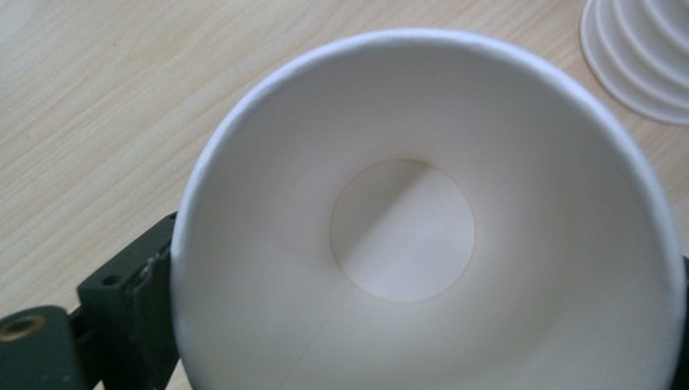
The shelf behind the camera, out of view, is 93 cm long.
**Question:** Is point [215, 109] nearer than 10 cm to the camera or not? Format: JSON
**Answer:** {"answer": false}

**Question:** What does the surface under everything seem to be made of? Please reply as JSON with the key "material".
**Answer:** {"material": "wood or wood-look laminate"}

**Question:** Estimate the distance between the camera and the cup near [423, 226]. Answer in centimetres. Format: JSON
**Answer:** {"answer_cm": 12.5}

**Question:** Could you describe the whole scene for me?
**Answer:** A large white cup is seen from above, close to the camera, with its round base visible inside. Black gripper parts show at the left and right edges, and a white ridged object sits in the upper right corner. Everything is above a pale surface with a wood grain.

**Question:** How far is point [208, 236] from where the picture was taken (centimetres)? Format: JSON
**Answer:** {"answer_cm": 7.0}

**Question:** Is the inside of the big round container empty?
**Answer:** Yes, it's empty.

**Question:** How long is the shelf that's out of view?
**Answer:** 93 cm

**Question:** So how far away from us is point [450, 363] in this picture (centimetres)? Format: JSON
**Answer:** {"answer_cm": 8.3}

